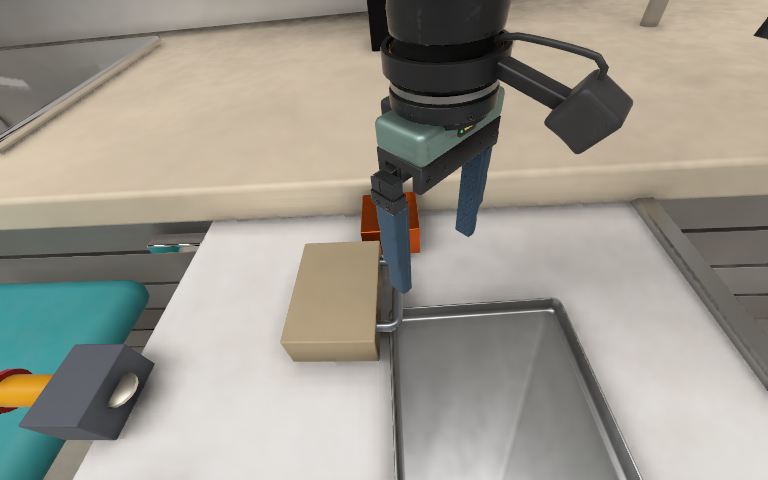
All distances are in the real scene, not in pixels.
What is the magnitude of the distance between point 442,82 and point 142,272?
0.898 m

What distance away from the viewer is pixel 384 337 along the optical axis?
387 millimetres

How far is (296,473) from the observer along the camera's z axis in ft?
0.996

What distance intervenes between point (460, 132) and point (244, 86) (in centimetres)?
74.9

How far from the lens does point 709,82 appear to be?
1.935 feet

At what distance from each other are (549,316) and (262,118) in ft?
1.992

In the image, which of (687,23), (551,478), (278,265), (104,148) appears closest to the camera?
(551,478)

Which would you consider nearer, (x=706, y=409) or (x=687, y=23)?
(x=706, y=409)

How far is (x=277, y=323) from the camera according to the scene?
16.25 inches

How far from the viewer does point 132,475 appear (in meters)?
0.314

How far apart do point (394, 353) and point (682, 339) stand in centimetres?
31.3

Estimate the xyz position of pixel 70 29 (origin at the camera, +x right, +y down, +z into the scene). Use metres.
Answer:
(-1.115, -0.749, 1.164)

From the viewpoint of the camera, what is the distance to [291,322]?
355 mm

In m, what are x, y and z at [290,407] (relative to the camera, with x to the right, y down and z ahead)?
(-0.098, 0.176, 0.343)

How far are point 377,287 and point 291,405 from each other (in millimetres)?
153

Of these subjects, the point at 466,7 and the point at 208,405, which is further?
the point at 208,405

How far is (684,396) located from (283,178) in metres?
0.543

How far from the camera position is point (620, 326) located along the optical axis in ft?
1.218

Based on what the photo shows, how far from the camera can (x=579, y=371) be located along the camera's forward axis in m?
0.339

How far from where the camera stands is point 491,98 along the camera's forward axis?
177mm

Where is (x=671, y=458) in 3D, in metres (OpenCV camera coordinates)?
(0.252, 0.192, 0.287)

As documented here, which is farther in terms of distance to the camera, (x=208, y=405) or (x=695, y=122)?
(x=695, y=122)

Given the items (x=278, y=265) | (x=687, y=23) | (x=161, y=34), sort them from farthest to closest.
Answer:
(x=161, y=34), (x=687, y=23), (x=278, y=265)
